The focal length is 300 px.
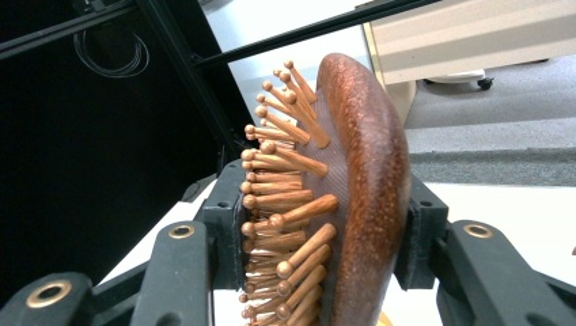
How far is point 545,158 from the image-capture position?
42.02 inches

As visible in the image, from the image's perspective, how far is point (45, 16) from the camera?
1038mm

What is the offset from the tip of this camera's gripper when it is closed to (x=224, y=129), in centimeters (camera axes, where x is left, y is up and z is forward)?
(31.5, 17.7, 135.0)

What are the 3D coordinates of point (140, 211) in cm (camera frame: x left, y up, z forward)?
(66.7, -21.7, 134.2)

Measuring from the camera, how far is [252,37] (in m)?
1.404

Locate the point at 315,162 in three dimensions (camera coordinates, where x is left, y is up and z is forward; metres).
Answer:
(-0.009, 0.000, 0.095)

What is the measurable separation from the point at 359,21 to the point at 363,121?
36.13 inches

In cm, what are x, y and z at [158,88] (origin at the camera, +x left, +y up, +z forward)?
(59.2, 34.5, 135.4)

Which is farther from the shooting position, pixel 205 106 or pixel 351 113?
pixel 205 106

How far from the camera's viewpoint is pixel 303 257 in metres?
0.084

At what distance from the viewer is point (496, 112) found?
1.364 m

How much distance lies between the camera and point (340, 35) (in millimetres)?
1239

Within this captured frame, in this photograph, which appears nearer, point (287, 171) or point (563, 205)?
point (287, 171)

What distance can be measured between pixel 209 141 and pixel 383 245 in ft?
5.195

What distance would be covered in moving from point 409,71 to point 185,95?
1.039 m

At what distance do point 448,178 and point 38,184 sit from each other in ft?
5.021

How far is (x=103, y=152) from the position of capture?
1.206m

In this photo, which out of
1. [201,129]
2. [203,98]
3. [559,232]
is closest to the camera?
[559,232]

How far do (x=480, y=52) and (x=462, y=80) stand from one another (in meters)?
0.581

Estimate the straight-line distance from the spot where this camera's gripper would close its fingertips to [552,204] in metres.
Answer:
0.309

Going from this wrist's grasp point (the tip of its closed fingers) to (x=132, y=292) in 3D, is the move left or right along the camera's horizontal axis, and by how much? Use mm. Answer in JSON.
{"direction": "left", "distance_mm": 47}

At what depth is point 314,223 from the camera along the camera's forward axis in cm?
9.2

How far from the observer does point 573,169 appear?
99.1cm

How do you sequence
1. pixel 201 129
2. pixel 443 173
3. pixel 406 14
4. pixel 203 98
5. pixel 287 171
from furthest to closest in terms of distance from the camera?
pixel 201 129, pixel 203 98, pixel 443 173, pixel 406 14, pixel 287 171

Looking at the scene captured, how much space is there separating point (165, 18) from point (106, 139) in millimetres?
557

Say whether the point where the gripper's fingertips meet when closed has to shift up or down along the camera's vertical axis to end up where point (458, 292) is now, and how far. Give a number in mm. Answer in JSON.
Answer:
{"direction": "down", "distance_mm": 24}

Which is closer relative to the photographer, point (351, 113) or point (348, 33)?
point (351, 113)
